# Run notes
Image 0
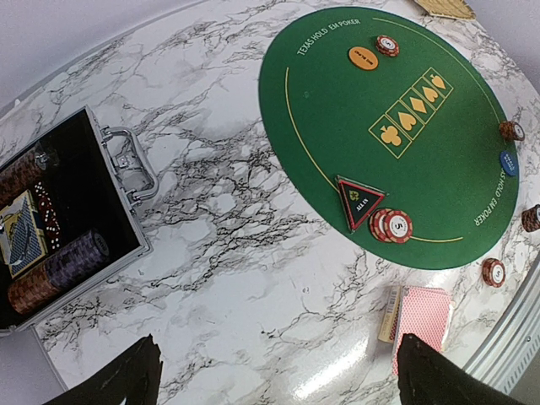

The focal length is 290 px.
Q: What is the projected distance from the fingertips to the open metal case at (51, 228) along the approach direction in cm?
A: approximately 16.2 centimeters
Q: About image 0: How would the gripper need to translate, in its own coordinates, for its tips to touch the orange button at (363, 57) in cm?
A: right: 13.7 centimeters / up: 14.0 centimeters / forward: 39.5 centimeters
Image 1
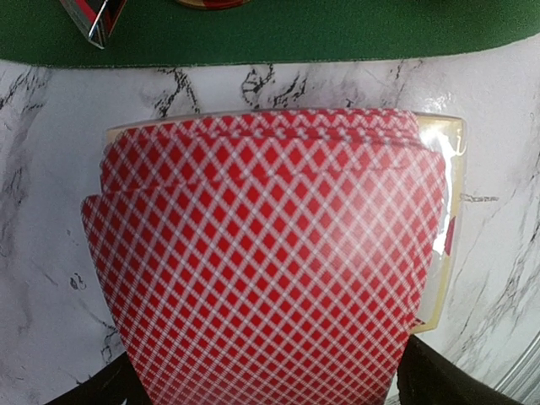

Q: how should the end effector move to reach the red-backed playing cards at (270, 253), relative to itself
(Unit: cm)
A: left: 0.2 centimeters / up: 6.0 centimeters / back: 2.2 centimeters
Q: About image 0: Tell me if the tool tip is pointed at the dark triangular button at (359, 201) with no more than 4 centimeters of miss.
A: no
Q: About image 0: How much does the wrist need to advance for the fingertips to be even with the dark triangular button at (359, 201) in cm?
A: approximately 23.6 centimeters
